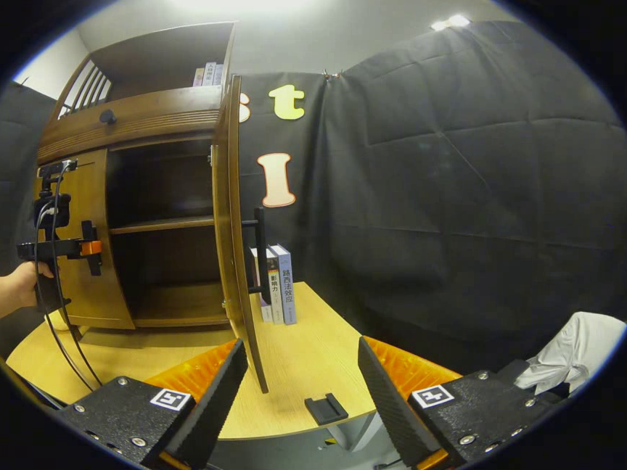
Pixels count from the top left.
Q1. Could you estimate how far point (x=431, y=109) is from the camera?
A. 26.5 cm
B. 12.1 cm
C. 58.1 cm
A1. C

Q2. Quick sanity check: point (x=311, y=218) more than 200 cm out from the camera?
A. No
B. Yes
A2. A

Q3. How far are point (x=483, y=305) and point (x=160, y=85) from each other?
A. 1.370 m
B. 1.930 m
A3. A

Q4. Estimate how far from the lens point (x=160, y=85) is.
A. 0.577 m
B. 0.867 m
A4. A

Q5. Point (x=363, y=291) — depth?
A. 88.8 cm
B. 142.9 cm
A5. A

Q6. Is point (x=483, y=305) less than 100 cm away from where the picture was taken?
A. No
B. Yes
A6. B

